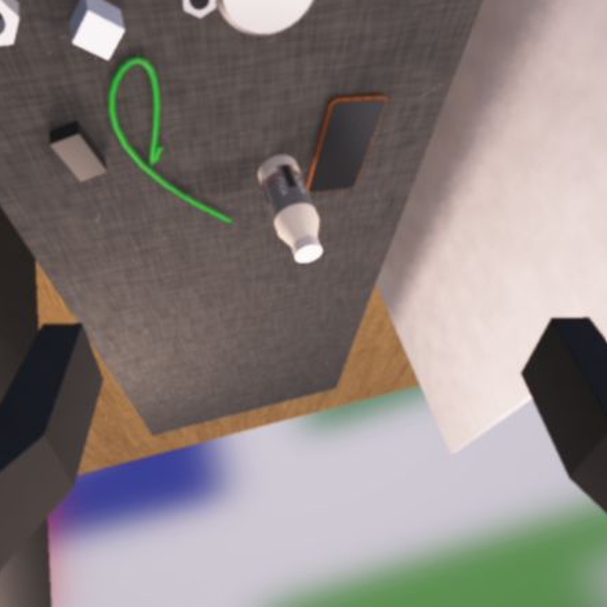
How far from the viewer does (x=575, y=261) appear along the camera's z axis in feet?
2.578

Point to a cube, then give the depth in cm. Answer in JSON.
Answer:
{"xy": [97, 25], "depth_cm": 37.0}

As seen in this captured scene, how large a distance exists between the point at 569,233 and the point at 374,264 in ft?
0.963

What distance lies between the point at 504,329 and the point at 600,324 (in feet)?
0.788

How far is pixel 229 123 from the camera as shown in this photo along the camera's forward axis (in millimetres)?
524

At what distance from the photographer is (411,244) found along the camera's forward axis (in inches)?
51.40

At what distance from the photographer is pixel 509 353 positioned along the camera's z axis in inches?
39.57

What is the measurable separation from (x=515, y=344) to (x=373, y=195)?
465mm

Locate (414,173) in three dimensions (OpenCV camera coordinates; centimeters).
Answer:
(14.9, -17.7, 69.2)

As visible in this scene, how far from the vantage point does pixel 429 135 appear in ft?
2.091

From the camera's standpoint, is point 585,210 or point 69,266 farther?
point 585,210

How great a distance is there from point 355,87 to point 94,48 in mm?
266

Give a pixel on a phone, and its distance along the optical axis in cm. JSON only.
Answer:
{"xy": [345, 141], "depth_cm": 58.8}

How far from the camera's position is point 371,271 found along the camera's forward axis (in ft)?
2.935

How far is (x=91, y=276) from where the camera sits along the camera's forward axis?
26.43 inches

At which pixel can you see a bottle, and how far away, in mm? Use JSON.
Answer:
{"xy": [290, 206], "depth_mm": 550}

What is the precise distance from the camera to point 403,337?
1.495 meters

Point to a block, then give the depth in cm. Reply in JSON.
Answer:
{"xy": [77, 151], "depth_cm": 47.1}

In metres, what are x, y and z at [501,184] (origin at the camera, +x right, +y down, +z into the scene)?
(0.346, -0.210, 0.910)
